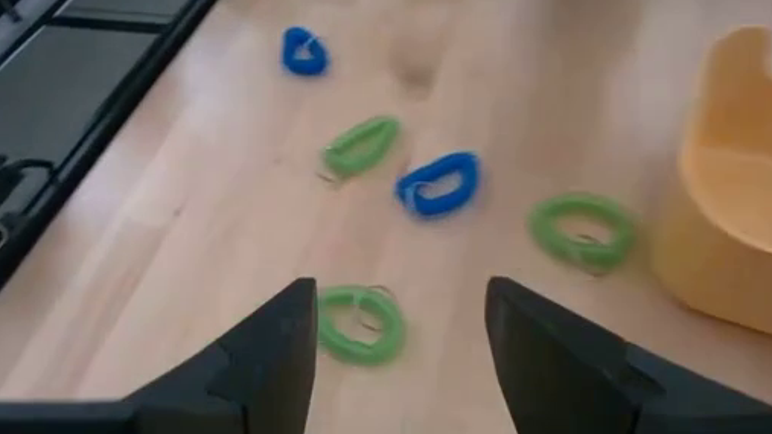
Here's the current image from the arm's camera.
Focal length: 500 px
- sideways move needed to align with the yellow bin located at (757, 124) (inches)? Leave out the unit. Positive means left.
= -8.8
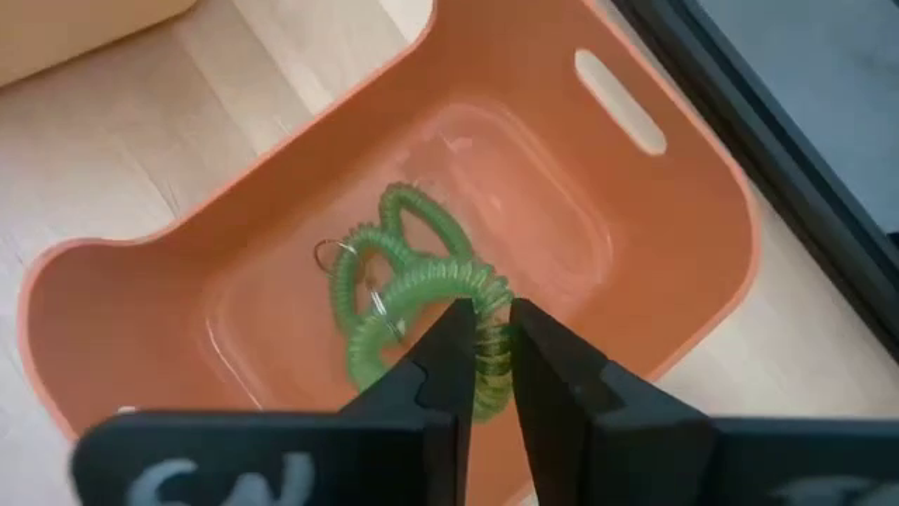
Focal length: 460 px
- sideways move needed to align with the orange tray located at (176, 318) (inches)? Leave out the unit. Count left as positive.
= +5.0
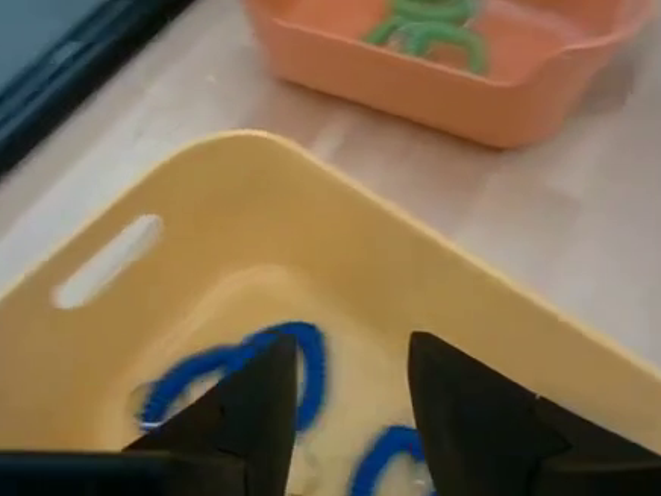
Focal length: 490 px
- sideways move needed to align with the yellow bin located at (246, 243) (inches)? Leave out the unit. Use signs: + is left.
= +1.3
